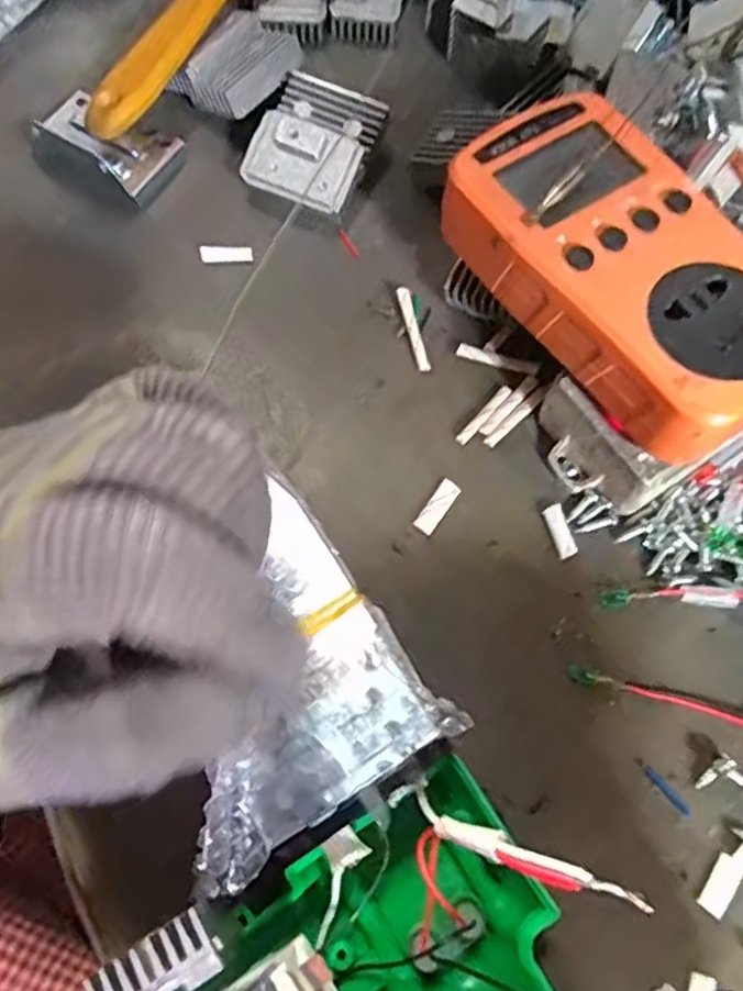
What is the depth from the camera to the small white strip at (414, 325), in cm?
28.1
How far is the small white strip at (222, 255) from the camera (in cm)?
28.8
